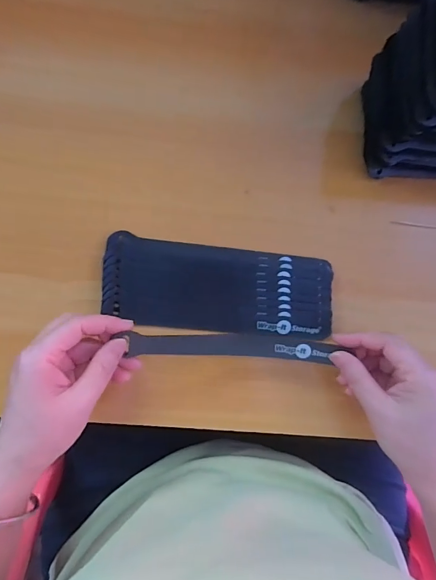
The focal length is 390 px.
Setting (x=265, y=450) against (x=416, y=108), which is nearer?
(x=416, y=108)

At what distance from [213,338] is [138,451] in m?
0.140

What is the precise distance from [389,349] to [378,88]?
225mm

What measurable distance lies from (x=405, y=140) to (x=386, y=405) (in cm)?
21.2

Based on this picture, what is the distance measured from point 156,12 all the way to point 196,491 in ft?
1.429

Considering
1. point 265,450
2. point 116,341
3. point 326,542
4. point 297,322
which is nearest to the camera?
point 326,542

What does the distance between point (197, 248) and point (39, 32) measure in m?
0.253

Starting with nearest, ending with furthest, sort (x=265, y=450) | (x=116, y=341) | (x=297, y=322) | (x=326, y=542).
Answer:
(x=326, y=542)
(x=116, y=341)
(x=297, y=322)
(x=265, y=450)

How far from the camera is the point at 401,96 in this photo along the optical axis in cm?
30.6

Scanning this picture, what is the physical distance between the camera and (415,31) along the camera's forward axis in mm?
296

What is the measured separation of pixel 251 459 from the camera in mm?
364

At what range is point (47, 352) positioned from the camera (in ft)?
0.849

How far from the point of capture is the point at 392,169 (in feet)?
1.178

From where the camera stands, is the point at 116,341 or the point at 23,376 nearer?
the point at 23,376

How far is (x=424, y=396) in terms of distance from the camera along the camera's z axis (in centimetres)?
28.3

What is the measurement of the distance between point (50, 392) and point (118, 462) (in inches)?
5.80

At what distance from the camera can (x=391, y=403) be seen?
293 millimetres

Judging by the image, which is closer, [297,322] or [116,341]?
[116,341]

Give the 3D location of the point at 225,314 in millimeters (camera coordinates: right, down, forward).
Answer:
(7, 22, 346)

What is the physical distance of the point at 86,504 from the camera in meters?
0.372

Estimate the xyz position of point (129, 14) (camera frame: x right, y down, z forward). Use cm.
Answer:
(-8.6, -26.9, 37.8)

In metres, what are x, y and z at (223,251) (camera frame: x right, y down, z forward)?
(0.005, -0.036, 0.354)

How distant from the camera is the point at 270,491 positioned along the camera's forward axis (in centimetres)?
30.4
